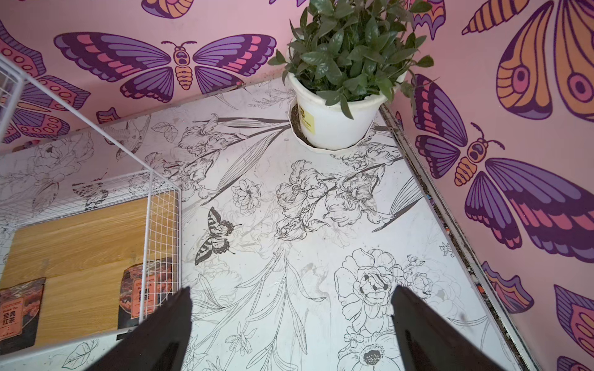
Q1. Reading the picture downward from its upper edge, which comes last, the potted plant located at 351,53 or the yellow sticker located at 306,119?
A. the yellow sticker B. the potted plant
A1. A. the yellow sticker

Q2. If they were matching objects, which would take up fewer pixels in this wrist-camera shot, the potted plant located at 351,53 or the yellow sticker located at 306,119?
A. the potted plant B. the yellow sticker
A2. B. the yellow sticker

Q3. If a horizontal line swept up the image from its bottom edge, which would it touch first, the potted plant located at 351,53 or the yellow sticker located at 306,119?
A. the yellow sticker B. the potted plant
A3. A. the yellow sticker

